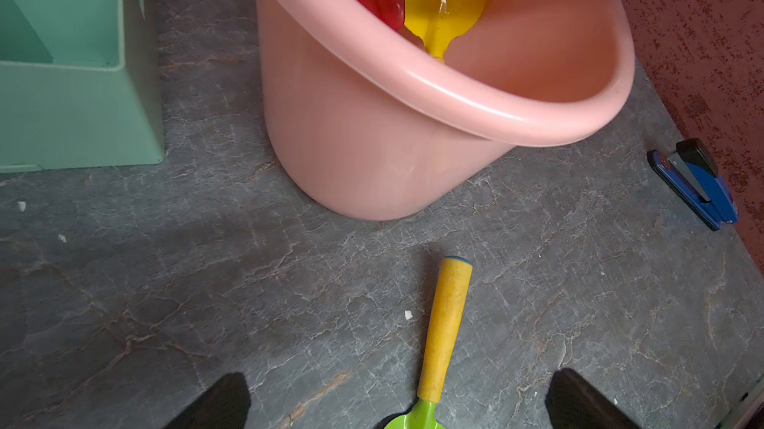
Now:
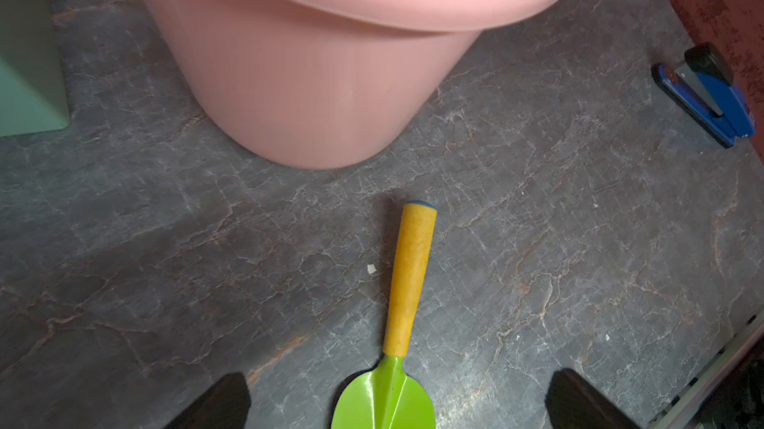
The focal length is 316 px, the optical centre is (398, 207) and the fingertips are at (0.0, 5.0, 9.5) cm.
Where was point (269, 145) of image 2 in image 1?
[331, 196]
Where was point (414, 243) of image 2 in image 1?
[452, 295]
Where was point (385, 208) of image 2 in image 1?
[422, 259]
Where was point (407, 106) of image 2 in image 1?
[452, 182]
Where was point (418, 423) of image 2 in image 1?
out of view
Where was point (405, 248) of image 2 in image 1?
[445, 299]
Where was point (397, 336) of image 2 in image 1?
[433, 382]
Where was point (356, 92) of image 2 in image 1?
[417, 168]
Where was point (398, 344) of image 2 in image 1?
[433, 389]
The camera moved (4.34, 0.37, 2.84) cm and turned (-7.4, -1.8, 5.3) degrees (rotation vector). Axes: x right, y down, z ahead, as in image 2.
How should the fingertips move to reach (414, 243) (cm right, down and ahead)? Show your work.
Same point in image 1: (452, 295)
Lens distortion: small
Corrected for the turn = (452, 295) rotated by (7.4, 1.8, -5.3) degrees = (467, 247)
Parallax in x = 467 − 414 = 53 px
Pixels from centre = 467 − 398 = 69 px
Depth = (focal length × move right − pixels from centre × move ahead) ÷ parallax = (316 × 4.34 − 69 × 2.84) ÷ 53 = (1371.44 − 195.96) ÷ 53 = 1175.48 ÷ 53 = 22.2 cm
Right of the camera ≈ 1.1 cm
Down from the camera ≈ 2.3 cm
Offset = (right, down, depth) − fingertips = (1.1, 2.3, 22.2) − (0.0, 5.0, 9.5) = (1.1, -2.7, 12.7) cm
Between the fingers? no
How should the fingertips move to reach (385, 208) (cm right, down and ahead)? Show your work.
Same point in image 1: (422, 259)
Lens distortion: small
Corrected for the turn = (422, 259) rotated by (7.4, 1.8, -5.3) degrees = (434, 215)
Parallax in x = 434 − 385 = 49 px
Pixels from centre = 434 − 398 = 36 px
Depth = (focal length × move right − pixels from centre × move ahead) ÷ parallax = (316 × 4.34 − 36 × 2.84) ÷ 49 = (1371.44 − 102.24) ÷ 49 = 1269.2 ÷ 49 = 25.9 cm
Right of the camera = (x − centre x) × depth ÷ focal length = (385 − 398) × 25.9 ÷ 316 = -1.1 cm
Down from the camera = (y − centre y) × depth ÷ focal length = (208 − 207) × 25.9 ÷ 316 = 0.1 cm
Offset = (right, down, depth) − fingertips = (-1.1, 0.1, 25.9) − (0.0, 5.0, 9.5) = (-1.1, -4.9, 16.4) cm
Between the fingers? no
